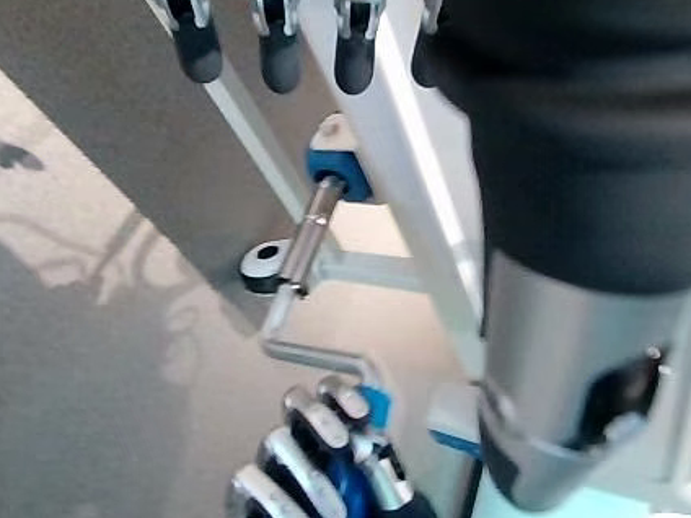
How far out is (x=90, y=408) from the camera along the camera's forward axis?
66.5 cm

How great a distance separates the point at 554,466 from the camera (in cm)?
11.0

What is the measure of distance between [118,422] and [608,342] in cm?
73.9

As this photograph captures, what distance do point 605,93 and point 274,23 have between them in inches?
5.40

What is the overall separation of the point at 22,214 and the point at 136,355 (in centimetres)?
24.0

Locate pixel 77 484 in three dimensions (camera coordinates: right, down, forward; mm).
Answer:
(-354, 298, 669)

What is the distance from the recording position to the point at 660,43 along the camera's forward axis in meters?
0.053

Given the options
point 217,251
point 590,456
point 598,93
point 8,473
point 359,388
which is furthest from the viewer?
point 217,251

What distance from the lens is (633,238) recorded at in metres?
0.068

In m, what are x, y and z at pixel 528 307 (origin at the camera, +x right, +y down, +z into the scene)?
(0.031, 0.008, 0.086)

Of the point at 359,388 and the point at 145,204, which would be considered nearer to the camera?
the point at 359,388

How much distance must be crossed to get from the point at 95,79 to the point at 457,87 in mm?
644

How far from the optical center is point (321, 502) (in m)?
0.239

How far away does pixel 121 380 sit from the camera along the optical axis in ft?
2.263

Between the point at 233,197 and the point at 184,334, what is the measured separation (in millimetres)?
220

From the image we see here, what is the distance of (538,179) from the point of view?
0.223 ft

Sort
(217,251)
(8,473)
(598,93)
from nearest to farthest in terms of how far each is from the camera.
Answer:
(598,93) → (8,473) → (217,251)

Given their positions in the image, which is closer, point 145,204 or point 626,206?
point 626,206

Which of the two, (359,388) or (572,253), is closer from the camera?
(572,253)

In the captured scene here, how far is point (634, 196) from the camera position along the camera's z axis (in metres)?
0.064

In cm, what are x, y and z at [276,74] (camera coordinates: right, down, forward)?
(-2.5, -6.8, 18.6)

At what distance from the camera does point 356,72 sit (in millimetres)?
181
